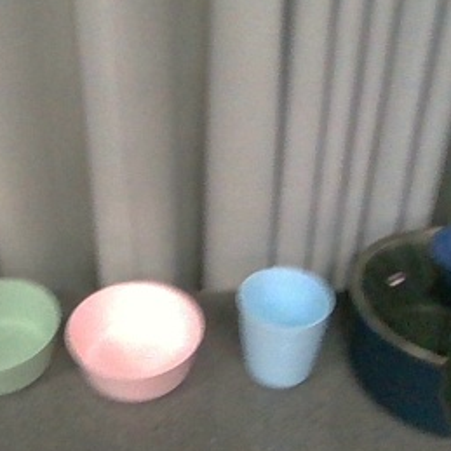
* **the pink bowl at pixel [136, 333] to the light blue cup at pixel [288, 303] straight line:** 0.139 m
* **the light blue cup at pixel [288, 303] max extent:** 0.101 m
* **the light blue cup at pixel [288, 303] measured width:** 0.066 m
